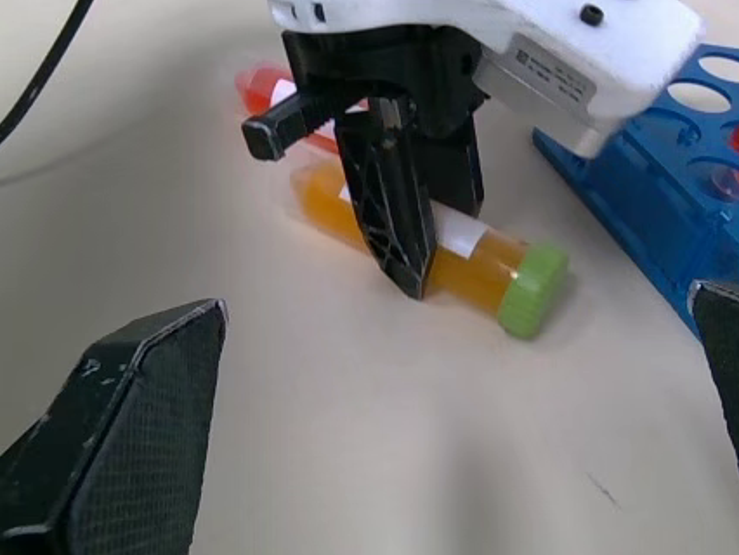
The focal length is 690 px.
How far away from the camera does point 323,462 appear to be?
0.201 metres

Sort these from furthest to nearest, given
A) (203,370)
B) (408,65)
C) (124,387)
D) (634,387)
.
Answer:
(634,387) → (408,65) → (203,370) → (124,387)

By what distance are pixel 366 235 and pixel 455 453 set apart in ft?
0.270

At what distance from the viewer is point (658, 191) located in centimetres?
25.5

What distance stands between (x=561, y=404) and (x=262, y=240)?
0.125 metres

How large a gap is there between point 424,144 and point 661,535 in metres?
0.143

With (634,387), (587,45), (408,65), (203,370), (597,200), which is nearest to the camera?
(203,370)

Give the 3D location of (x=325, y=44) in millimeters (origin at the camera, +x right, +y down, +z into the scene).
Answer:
(-12, -65, 191)

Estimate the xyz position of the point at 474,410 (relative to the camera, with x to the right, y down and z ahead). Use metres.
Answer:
(0.033, 0.042, 0.217)

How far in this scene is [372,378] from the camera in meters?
0.223

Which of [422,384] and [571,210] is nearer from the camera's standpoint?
[422,384]

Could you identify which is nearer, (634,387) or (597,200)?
(634,387)

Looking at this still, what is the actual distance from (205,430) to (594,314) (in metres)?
0.190

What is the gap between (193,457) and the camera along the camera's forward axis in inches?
3.38

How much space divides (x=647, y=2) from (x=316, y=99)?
92 millimetres

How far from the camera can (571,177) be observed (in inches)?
11.77

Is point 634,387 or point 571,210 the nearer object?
point 634,387

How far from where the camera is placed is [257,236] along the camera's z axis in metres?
0.266

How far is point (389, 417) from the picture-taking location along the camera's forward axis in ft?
0.699

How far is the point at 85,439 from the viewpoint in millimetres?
63

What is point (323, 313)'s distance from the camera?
0.241m

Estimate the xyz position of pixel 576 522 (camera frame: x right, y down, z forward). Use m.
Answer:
(0.059, 0.070, 0.192)

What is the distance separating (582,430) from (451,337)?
0.174ft
